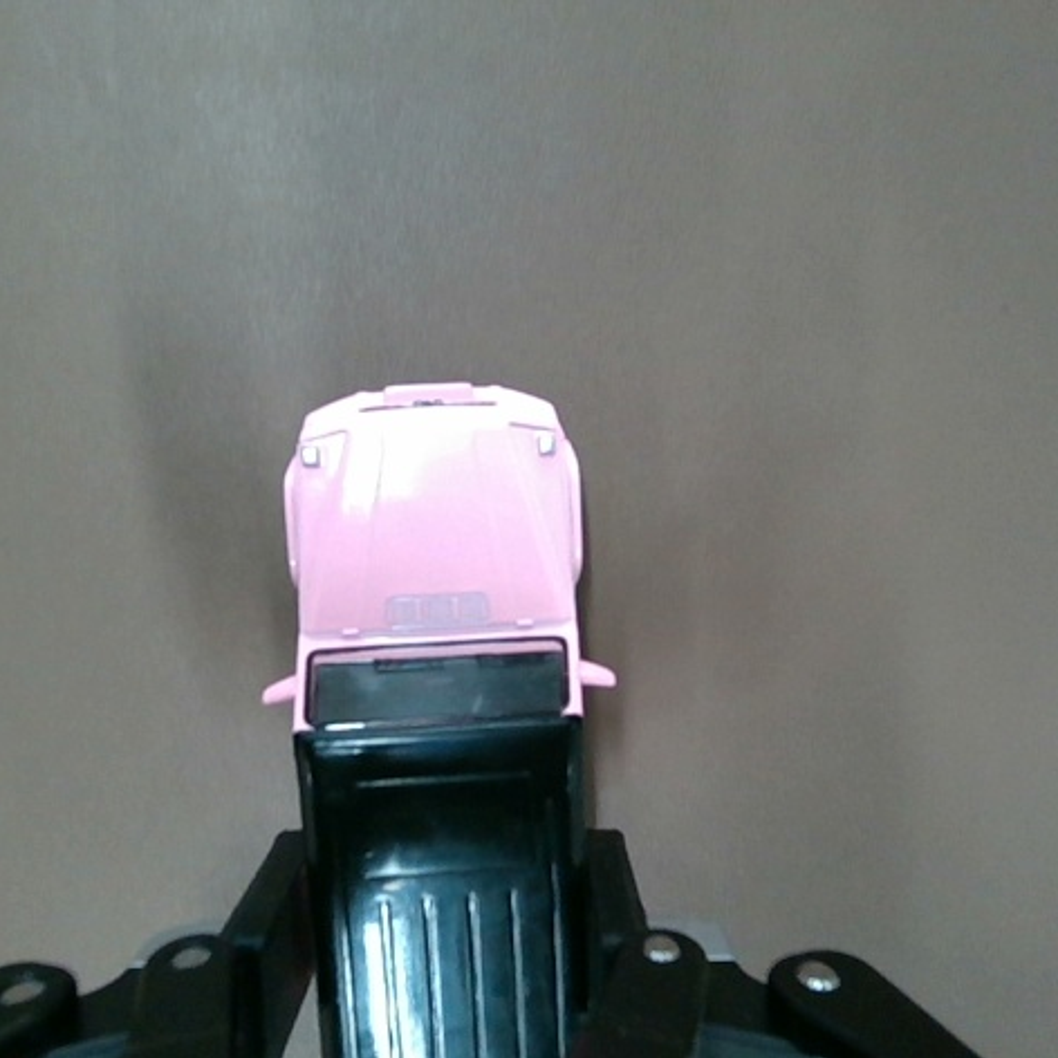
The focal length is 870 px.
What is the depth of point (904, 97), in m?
0.17
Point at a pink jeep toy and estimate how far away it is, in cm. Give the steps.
Position in the image: (433, 557)
Opposite edges: (294, 729), (581, 729)
Size in the image = 581 - 294 = 287 px
Actual size ≈ 4.5 cm
Depth = focal length · actual size / size in the image = 870 · 4.5 / 287 = 13.6 cm
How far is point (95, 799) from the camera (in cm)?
17.5
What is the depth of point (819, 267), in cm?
17.0
